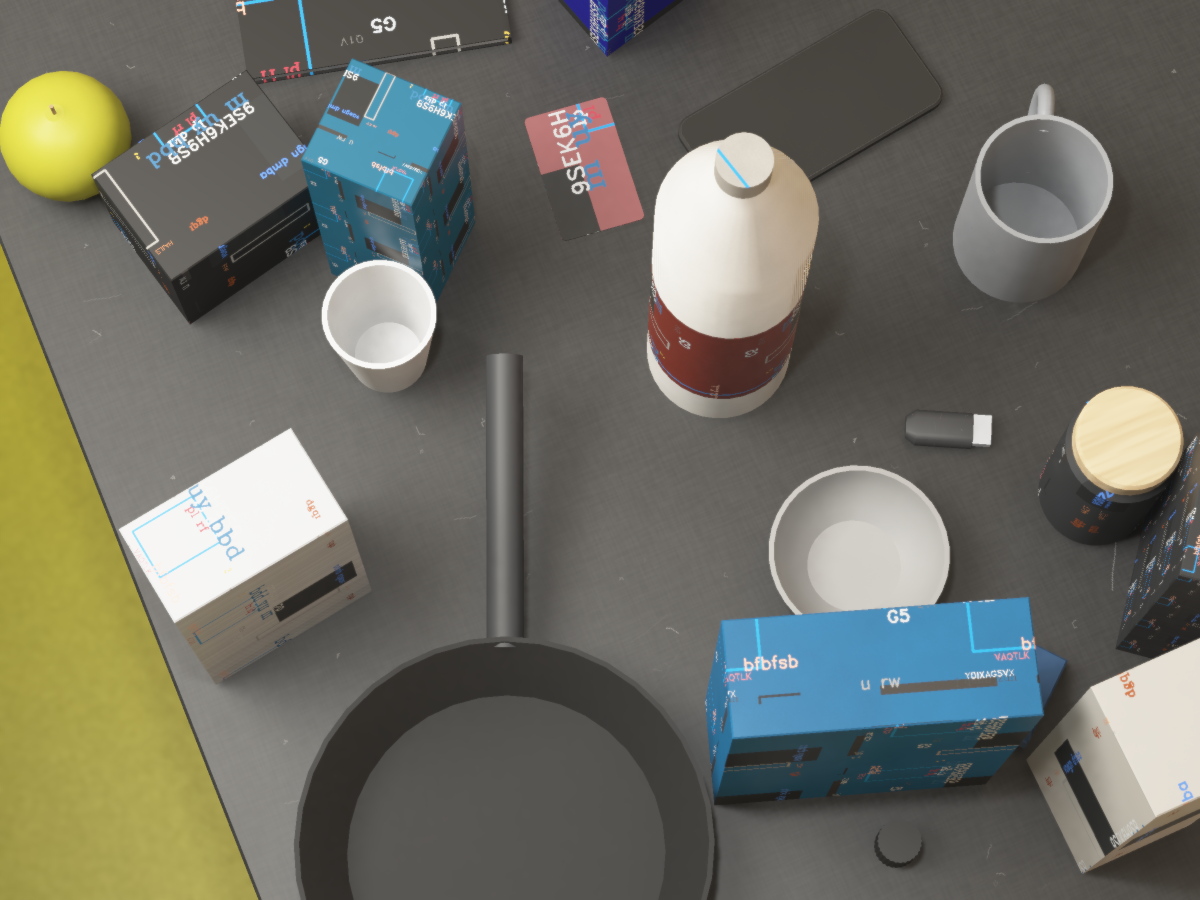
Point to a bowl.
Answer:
(858, 543)

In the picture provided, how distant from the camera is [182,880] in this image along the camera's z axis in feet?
8.279

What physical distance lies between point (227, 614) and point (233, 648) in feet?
0.242

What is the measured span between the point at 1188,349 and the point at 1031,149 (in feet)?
0.524

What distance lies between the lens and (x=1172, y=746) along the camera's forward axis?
1.418 metres

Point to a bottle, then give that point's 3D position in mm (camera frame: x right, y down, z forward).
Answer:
(728, 274), at (68, -93, 1467)

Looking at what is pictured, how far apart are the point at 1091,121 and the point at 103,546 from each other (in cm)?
119.5

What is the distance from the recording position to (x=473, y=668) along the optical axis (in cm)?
162.8

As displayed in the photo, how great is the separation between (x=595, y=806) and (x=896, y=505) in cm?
25.5

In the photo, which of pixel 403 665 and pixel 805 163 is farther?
pixel 805 163

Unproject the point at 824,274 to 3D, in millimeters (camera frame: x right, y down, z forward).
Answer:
(140, -109, 1725)

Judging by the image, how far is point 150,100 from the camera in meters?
1.756

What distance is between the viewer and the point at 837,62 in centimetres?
175.6

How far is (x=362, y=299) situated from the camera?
1674mm

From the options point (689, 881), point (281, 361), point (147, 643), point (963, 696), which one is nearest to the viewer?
point (963, 696)

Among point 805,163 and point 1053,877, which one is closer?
point 1053,877

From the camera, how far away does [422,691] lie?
5.341ft

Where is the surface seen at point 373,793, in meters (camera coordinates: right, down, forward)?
(-0.133, 0.202, 1.631)

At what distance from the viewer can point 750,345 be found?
156.7 cm
